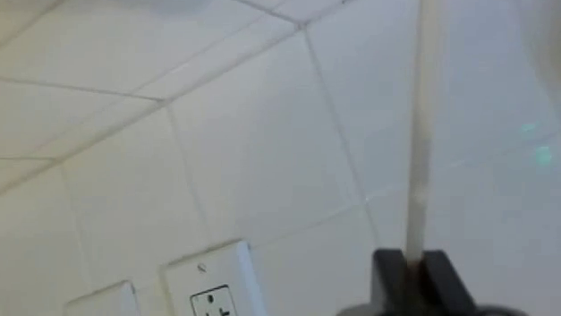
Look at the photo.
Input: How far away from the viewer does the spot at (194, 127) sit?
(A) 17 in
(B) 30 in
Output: A
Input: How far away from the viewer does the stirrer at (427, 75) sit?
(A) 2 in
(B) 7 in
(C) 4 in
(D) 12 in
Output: B
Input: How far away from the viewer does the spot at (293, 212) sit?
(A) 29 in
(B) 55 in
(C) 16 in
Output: C
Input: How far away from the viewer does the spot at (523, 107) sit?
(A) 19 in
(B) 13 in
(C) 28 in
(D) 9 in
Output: B
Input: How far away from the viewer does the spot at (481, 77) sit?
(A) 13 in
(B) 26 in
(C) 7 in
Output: A
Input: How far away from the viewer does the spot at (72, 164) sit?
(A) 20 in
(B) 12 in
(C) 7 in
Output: A
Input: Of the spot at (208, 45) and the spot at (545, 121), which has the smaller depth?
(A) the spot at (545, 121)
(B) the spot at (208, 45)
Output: A
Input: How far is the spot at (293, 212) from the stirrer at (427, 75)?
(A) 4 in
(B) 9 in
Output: B
